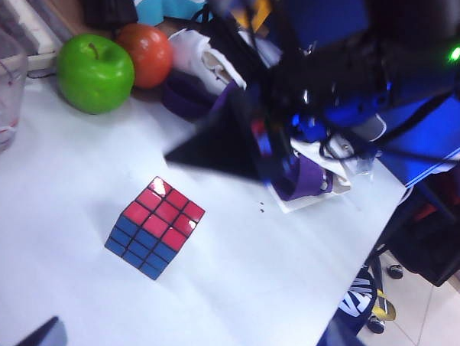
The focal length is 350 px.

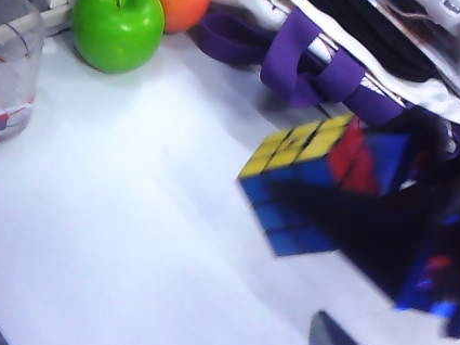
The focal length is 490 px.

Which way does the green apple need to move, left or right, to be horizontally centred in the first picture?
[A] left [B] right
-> B
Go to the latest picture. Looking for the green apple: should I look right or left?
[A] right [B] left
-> B
